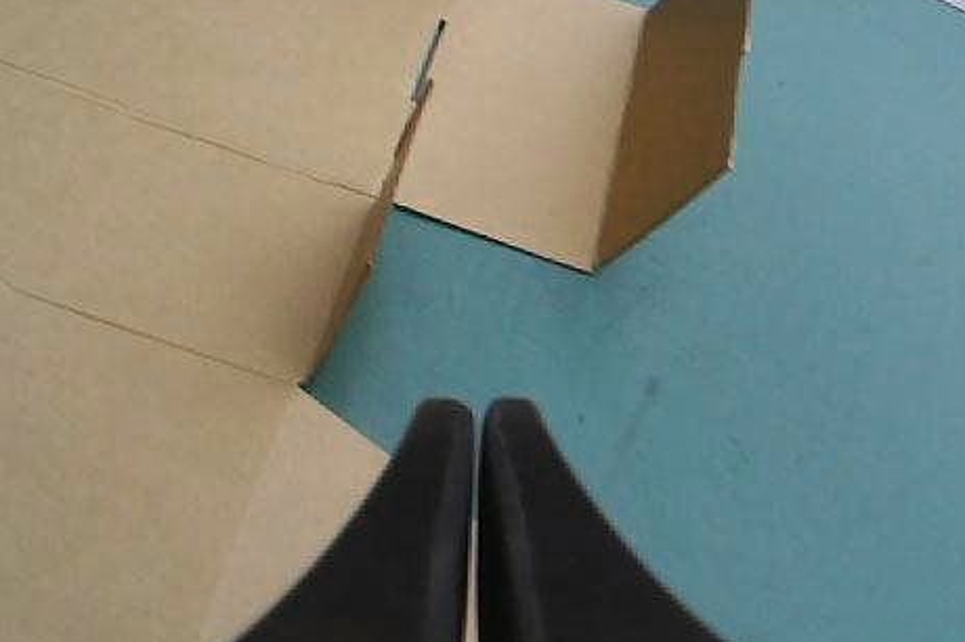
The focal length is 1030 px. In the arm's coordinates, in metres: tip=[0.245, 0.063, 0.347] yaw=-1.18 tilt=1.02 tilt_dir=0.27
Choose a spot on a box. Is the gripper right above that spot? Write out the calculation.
Box: at (114, 22)
Spot straight below the gripper: below the picture
Offset right in the picture ≈ -0.120 m
Offset up in the picture ≈ 0.317 m
Picture right, in the arm's axes = (cos(yaw), sin(yaw)) = (cos(-1.18), sin(-1.18)) = (0.381, -0.925)
Picture up, in the arm's axes = (-sin(yaw), cos(yaw)) = (0.925, 0.381)
Move = offset right * picture right + offset up * picture up = -0.120 * (0.381, -0.925) + 0.317 * (0.925, 0.381) = (0.248, 0.232) m
Target = tip + move = (0.245, 0.063) + (0.248, 0.232) = (0.493, 0.295) m
Distance to move = sqrt(0.248^2 + 0.232^2) = 0.340 m
Lined up (within 0.02 m)? 0.340 >= 0.02, so no
